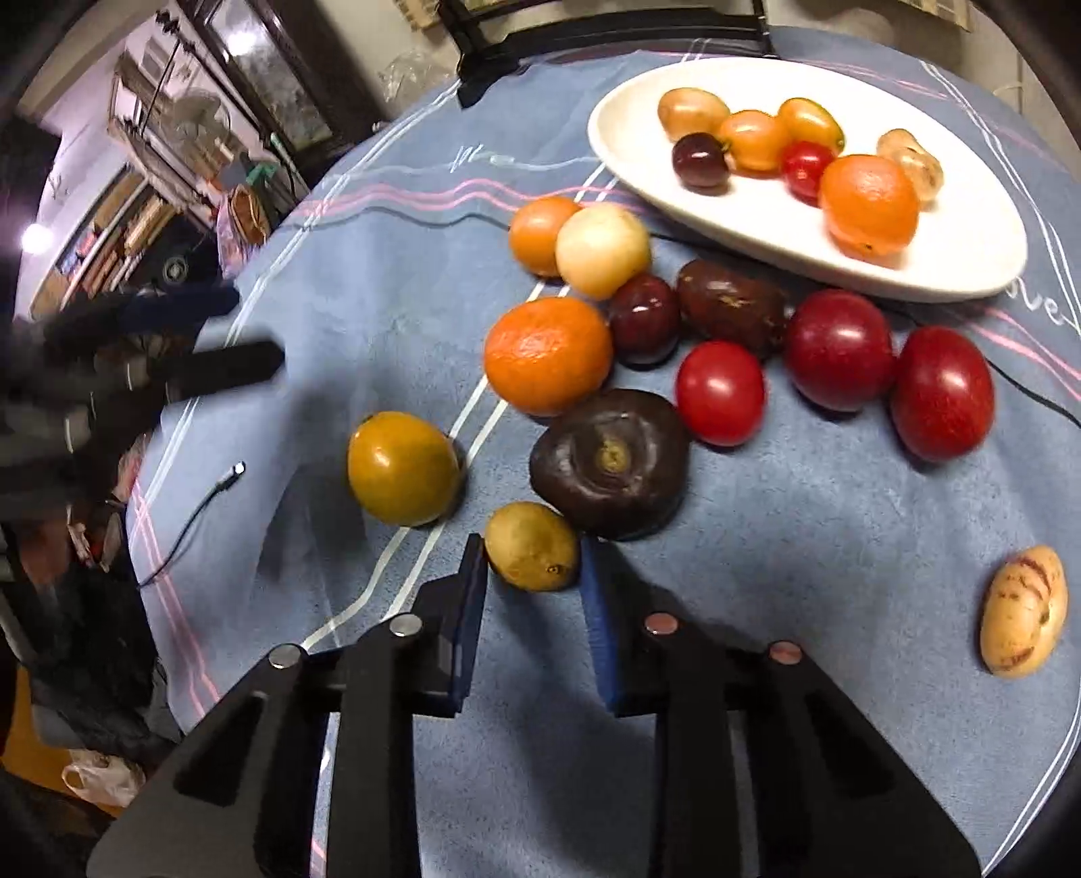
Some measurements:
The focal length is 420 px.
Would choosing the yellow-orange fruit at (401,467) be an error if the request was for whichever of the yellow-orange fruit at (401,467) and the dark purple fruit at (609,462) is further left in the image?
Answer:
No
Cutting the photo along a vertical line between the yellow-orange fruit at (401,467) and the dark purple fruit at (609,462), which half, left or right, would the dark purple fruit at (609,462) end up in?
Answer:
Right
